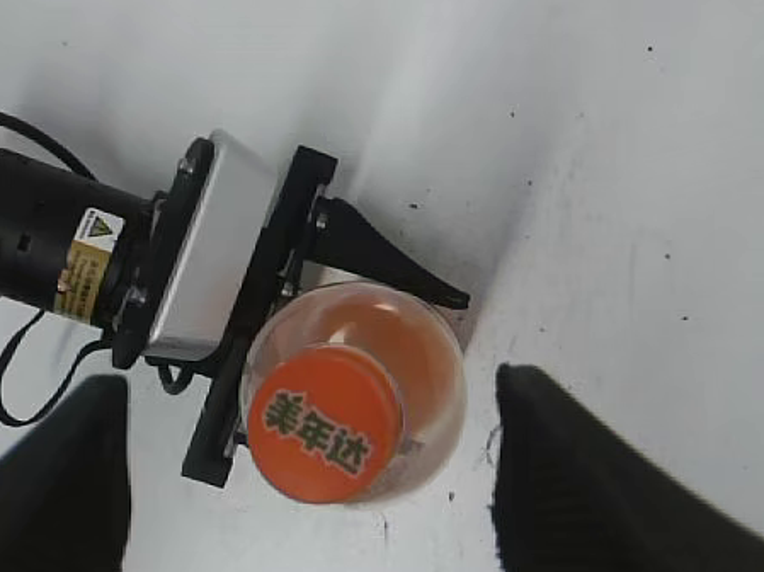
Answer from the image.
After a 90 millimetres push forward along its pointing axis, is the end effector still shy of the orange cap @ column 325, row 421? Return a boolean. False
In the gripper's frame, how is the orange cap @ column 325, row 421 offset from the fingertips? Right: 4 millimetres / down: 26 millimetres / forward: 41 millimetres
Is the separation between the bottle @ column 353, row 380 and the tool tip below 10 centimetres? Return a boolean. True
